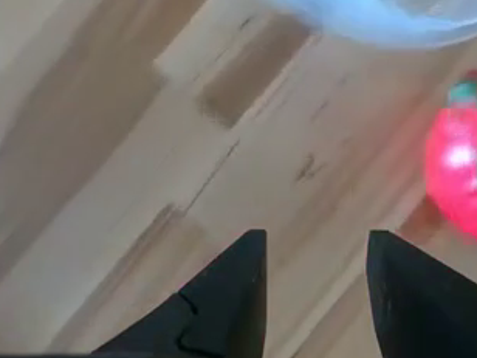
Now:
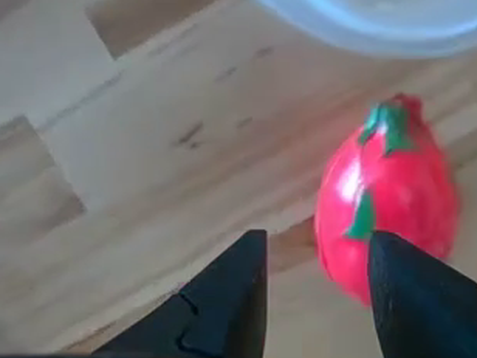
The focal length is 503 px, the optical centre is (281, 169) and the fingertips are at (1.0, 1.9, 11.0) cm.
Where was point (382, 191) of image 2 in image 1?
out of view
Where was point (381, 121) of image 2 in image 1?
[472, 92]
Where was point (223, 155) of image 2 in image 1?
[337, 175]
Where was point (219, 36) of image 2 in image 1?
[305, 79]
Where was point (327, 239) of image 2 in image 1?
[453, 202]
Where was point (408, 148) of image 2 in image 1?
out of view
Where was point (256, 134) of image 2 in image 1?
[357, 147]
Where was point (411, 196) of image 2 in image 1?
out of view
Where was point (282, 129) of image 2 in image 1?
[376, 135]
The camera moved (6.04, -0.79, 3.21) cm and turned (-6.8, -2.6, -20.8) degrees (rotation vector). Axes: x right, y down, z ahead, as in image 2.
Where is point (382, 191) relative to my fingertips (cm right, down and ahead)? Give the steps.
Match in image 1: out of view, so can't triangulate
Depth: about 15.1 cm
Right of the camera = (x - centre x) * depth / focal length = (382 - 281) * 15.1 / 503 = 3.0 cm
Down from the camera = (y - centre y) * depth / focal length = (191 - 169) * 15.1 / 503 = 0.7 cm
Offset = (right, down, depth) - fingertips = (3.0, 0.7, 15.1) - (1.0, 1.9, 11.0) = (2.0, -1.2, 4.1) cm
Is that point where the fingertips would close? no
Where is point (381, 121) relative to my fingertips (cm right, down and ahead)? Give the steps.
Match in image 1: (472, 92)
Lens distortion: small
Without the rotation = (472, 92) rotated by (6.8, 2.6, 20.8) degrees = (528, 109)
Shift in x = 528 - 381 = 147 px
Pixels from centre = 528 - 281 = 247 px
Depth = (focal length * move right - pixels from centre * move ahead) / shift = (503 * 6.04 - 247 * 3.21) / 147 = (3038.12 - 792.87) / 147 = 2245.25 / 147 = 15.3 cm
Right of the camera = (x - centre x) * depth / focal length = (381 - 281) * 15.3 / 503 = 3.0 cm
Down from the camera = (y - centre y) * depth / focal length = (121 - 169) * 15.3 / 503 = -1.5 cm
Offset = (right, down, depth) - fingertips = (3.0, -1.5, 15.3) - (1.0, 1.9, 11.0) = (2.0, -3.4, 4.3) cm
Is that point where the fingertips would close? no
